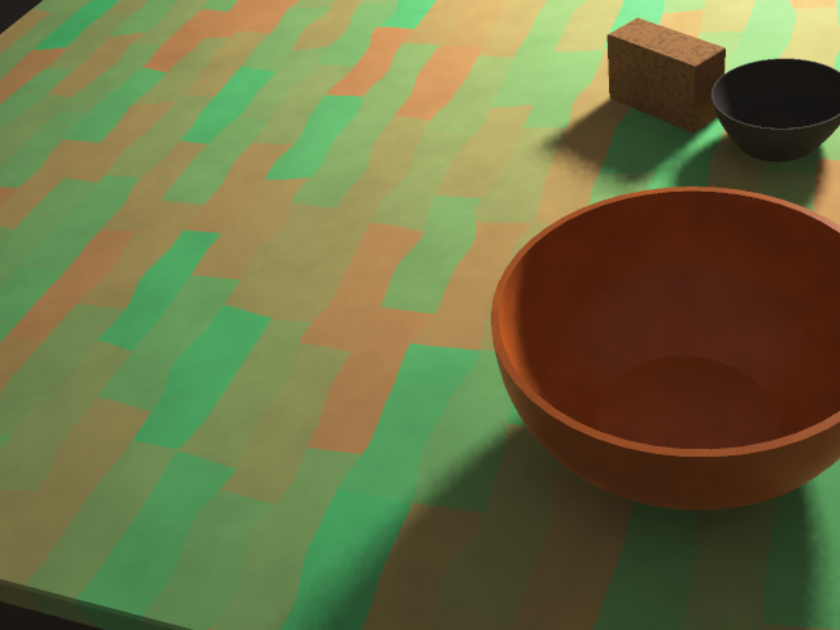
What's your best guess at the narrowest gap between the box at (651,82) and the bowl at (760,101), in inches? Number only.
0.2
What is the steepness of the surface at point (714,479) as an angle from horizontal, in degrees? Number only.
85
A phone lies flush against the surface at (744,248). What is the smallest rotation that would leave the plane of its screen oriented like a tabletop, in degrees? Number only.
76
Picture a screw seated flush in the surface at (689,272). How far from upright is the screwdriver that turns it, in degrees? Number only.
58
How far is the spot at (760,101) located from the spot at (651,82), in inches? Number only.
3.7
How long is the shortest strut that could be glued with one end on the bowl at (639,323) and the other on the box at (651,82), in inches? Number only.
8.8
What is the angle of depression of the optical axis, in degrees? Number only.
41
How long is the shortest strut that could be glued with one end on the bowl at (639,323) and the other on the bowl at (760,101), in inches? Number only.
6.5
